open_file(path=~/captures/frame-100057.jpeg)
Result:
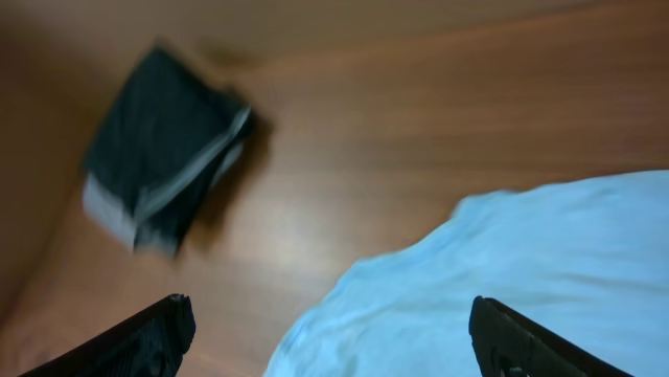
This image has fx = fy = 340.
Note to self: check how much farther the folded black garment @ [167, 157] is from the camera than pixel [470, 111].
0.076 m
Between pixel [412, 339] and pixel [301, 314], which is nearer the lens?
pixel [412, 339]
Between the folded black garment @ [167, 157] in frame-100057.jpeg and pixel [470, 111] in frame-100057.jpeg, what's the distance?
0.441 m
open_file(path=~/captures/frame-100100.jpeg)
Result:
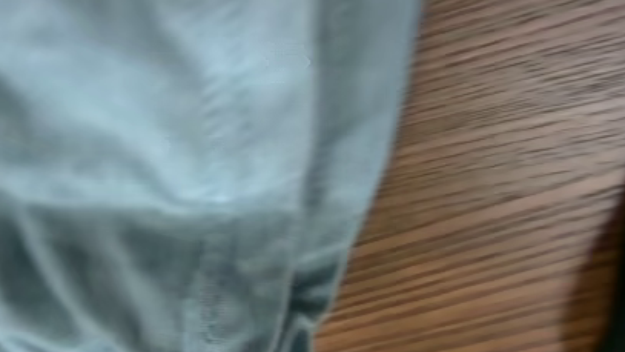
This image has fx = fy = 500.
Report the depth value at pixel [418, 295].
0.146 m
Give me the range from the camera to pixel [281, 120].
0.111 m
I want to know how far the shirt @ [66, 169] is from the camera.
0.111 m
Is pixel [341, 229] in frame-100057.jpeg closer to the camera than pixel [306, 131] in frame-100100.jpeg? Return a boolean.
false
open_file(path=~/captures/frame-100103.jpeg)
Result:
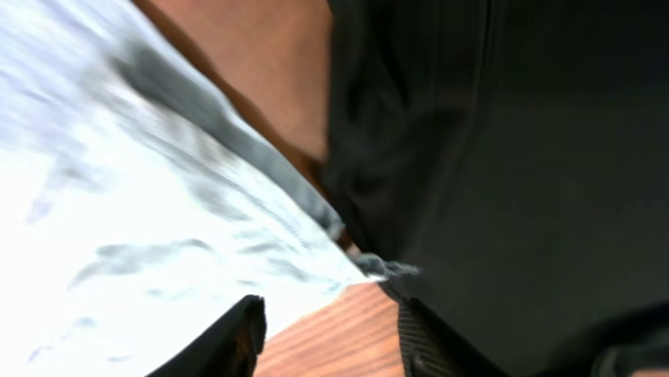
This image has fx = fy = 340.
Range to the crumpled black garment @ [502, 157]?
0.169 m
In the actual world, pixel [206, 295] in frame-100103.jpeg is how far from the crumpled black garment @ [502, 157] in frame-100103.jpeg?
0.198 m
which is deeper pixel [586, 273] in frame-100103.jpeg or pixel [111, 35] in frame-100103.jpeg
pixel [586, 273] in frame-100103.jpeg
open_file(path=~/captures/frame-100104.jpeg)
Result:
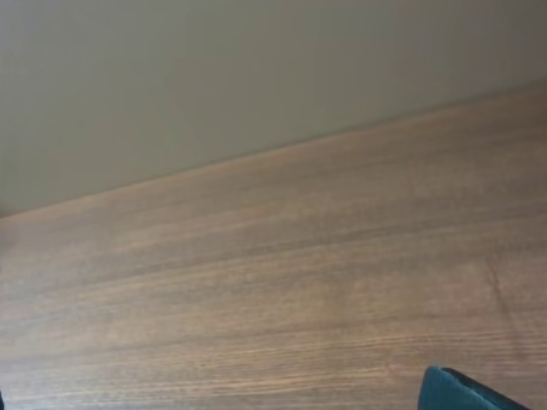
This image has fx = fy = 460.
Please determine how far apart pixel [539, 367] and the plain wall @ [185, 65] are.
0.466 m
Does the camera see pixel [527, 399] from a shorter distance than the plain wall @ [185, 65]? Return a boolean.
true
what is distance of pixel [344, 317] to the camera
0.340 m
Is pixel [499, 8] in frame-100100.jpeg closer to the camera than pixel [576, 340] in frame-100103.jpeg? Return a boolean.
true
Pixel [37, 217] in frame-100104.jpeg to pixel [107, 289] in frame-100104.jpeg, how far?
0.294 m
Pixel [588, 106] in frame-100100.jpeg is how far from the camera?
0.122 m
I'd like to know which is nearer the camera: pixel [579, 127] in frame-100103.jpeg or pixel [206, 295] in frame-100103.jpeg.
pixel [579, 127] in frame-100103.jpeg
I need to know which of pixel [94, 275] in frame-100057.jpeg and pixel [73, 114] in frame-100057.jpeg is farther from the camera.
pixel [73, 114] in frame-100057.jpeg
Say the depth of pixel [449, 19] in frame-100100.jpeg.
0.107 m
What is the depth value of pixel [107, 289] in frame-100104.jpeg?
0.448 m
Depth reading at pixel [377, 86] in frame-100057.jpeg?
0.522 m
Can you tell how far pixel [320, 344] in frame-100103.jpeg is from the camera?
0.248 m
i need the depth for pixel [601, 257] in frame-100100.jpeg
0.146 m
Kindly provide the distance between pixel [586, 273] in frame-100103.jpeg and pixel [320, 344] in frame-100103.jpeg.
0.182 m
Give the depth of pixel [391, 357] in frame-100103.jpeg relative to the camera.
0.254 m
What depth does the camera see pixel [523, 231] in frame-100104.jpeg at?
0.372 m
